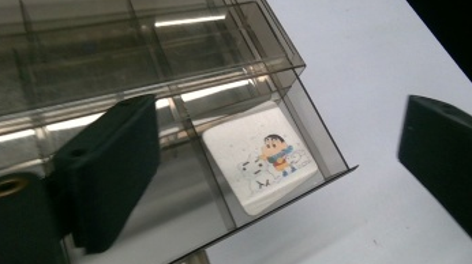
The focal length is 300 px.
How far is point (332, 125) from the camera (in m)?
0.305
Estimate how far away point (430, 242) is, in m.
0.276
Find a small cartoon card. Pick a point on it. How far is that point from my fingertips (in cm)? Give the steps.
Where the fingertips would meet: at (287, 112), depth ≈ 11.2 cm
Small cartoon card: at (255, 144), depth ≈ 18.5 cm
Forward = object depth - fingertip depth = 18.5 - 11.2 = 7.3 cm
Right of the fingertips ≈ -1.3 cm
Down from the fingertips ≈ 2.1 cm
Total distance = √(forward² + right² + down²) = √(7.3² + (-1.3)² + 2.1²) = 7.7 cm
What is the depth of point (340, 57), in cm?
35.9
